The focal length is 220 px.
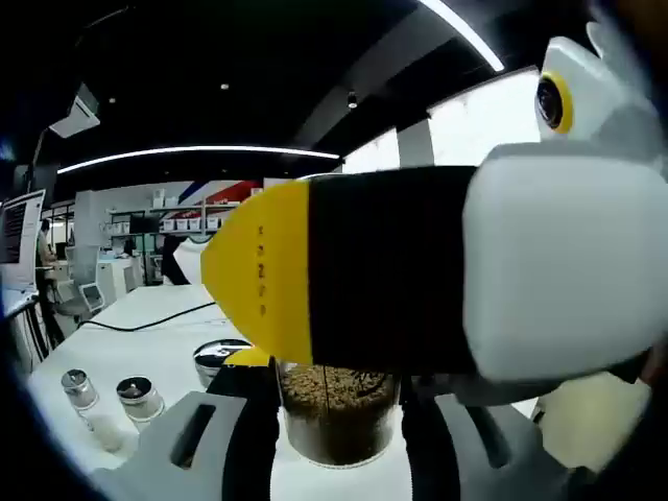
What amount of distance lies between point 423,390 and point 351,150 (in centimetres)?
443.3

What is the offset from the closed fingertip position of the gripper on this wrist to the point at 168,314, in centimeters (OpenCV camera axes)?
(-51.4, 14.9, 36.1)

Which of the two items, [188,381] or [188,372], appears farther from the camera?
[188,372]

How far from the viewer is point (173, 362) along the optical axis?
26.6 cm

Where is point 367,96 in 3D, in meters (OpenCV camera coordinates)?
(0.361, -2.041, 2.439)

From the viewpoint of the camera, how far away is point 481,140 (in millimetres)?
1850

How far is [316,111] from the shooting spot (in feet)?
9.09

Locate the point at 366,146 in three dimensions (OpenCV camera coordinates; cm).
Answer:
(47.2, -185.9, 371.4)

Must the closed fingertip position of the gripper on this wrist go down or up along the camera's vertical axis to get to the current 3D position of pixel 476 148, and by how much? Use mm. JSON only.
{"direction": "up", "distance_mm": 1162}

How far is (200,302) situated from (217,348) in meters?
0.65

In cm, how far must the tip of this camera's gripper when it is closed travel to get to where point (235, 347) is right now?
9.4

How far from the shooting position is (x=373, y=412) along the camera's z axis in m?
0.08

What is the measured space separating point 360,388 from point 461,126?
285.8cm

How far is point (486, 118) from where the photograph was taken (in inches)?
67.50

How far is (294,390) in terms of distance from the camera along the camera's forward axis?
7.7 cm

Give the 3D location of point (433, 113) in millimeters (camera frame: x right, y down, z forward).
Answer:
(1245, -1813, 2361)

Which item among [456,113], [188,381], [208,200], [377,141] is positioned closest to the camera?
[188,381]

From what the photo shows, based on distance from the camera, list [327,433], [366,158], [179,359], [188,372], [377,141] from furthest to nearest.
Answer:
1. [366,158]
2. [377,141]
3. [179,359]
4. [188,372]
5. [327,433]

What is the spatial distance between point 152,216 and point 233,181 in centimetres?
241.5

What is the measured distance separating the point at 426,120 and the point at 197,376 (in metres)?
3.21

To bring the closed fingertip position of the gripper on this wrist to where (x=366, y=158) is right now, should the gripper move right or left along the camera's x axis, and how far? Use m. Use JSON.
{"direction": "right", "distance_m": 0.473}

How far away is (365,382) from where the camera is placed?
76 mm

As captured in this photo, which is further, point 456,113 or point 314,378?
point 456,113

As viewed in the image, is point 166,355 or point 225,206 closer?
point 166,355

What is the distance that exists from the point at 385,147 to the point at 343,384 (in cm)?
370.8

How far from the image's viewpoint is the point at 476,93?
1723mm

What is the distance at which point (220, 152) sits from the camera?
3.89m
